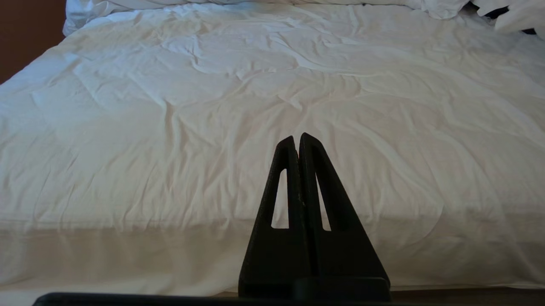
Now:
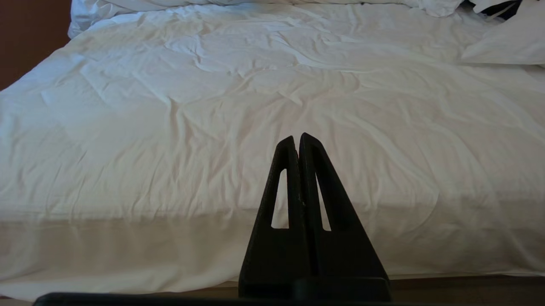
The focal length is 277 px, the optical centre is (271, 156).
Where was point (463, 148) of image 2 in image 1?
[468, 158]
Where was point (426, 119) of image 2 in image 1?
[430, 126]
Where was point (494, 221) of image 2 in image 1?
[500, 234]
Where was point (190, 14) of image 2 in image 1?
[188, 13]
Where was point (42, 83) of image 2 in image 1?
[34, 83]
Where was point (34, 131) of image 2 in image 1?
[23, 134]
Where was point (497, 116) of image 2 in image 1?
[503, 124]
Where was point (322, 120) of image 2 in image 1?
[323, 126]
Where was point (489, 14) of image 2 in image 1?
[493, 17]
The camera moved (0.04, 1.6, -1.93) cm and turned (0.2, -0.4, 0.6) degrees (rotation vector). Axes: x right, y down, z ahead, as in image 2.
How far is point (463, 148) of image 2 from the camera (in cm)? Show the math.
In image 1: (468, 158)
Lens distortion: small
Corrected for the turn = (468, 158) rotated by (-0.2, 0.4, -0.6) degrees = (471, 157)
Parallax in y = 157 - 148 = 9 px, too small to triangulate
Depth by eye ≈ 50.2 cm
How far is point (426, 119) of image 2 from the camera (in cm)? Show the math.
In image 1: (430, 126)
Lens distortion: small
Corrected for the turn = (430, 126) rotated by (-0.2, 0.4, -0.6) degrees = (432, 125)
Parallax in x = 432 - 426 = 6 px, too small to triangulate
Depth by eye ≈ 56.8 cm
